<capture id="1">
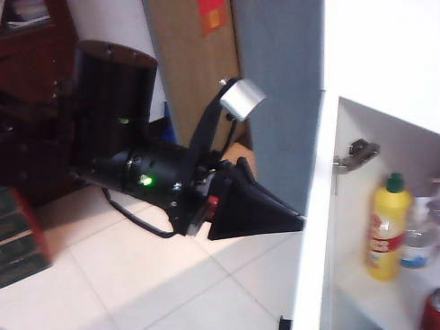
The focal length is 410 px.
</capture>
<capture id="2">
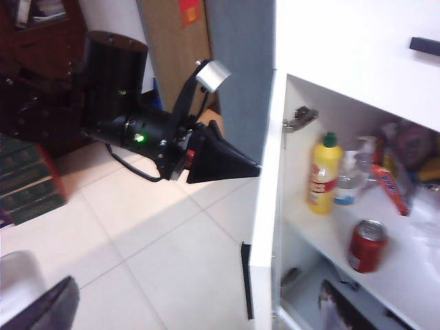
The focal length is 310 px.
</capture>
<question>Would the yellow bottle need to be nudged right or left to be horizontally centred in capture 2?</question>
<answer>left</answer>
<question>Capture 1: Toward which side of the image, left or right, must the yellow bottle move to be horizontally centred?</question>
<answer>left</answer>
